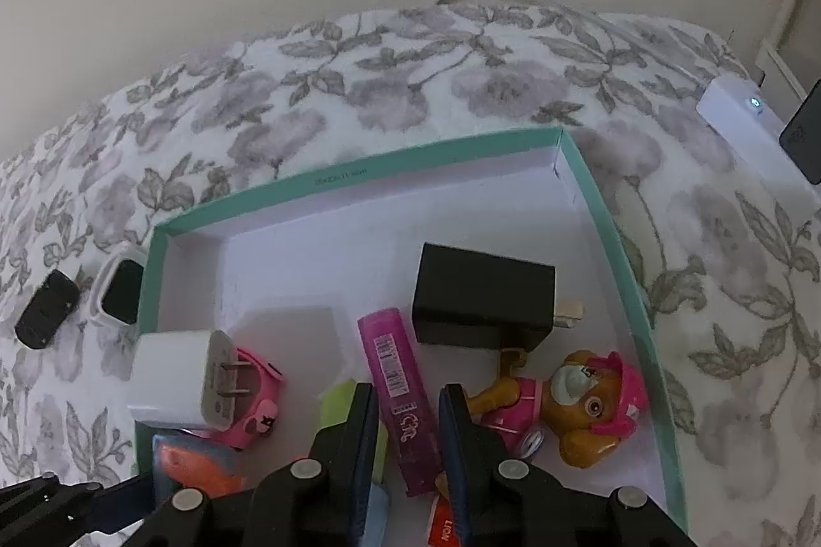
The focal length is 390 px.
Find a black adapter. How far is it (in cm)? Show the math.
Location: (473, 298)
Edge pixels: (415, 291), (553, 314)
Span in pixels = sqrt((553 - 415)^2 + (314 - 291)^2) = 140 px
Actual span: about 5.0 cm
Depth = focal length * actual span / span in pixels = 390 * 5.0 / 140 = 13.9 cm
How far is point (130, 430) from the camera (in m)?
0.182
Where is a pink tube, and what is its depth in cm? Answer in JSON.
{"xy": [405, 411], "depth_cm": 15.2}
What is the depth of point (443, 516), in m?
0.126
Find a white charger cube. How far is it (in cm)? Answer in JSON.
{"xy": [182, 373], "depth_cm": 13.8}
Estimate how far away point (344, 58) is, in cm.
26.2
